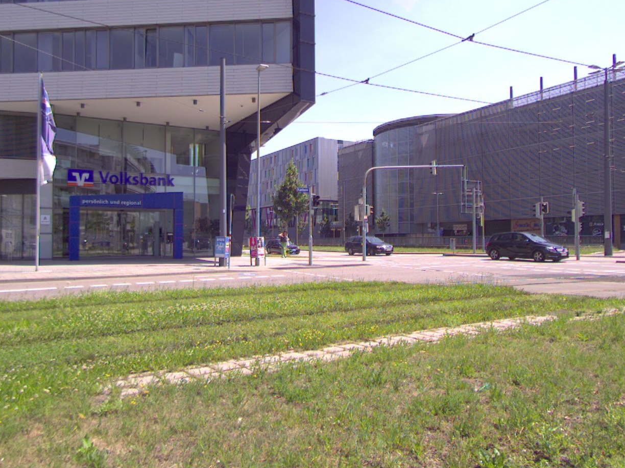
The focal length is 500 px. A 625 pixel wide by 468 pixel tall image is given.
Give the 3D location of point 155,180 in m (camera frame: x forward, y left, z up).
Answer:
(31.75, 10.13, 3.29)

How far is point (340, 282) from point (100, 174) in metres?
21.4

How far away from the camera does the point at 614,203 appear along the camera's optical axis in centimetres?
6960

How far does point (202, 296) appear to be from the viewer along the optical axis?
1101cm

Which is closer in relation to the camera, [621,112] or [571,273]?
[571,273]

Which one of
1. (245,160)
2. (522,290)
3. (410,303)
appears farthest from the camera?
(245,160)

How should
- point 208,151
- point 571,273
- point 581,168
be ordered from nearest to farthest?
point 571,273 → point 208,151 → point 581,168

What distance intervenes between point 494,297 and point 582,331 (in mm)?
3043

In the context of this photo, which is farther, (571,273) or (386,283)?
(571,273)

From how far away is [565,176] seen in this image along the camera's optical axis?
2965 inches

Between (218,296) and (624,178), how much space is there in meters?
72.2

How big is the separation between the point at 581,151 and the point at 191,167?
2415 inches

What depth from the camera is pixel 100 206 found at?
2998 cm

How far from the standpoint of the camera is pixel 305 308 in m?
9.27

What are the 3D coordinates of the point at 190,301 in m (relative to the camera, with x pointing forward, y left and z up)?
(10.18, 2.50, -1.32)

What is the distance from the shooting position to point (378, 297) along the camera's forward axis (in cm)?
1043

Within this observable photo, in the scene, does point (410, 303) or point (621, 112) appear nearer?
point (410, 303)

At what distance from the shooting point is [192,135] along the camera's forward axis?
109 feet

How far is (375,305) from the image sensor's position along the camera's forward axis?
9671mm

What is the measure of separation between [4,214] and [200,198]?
1346 cm

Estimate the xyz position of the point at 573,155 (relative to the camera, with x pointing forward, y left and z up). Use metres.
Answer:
(74.27, -37.43, 10.84)

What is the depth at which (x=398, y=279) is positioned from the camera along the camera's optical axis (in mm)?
15238

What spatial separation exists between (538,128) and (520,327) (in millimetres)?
80090
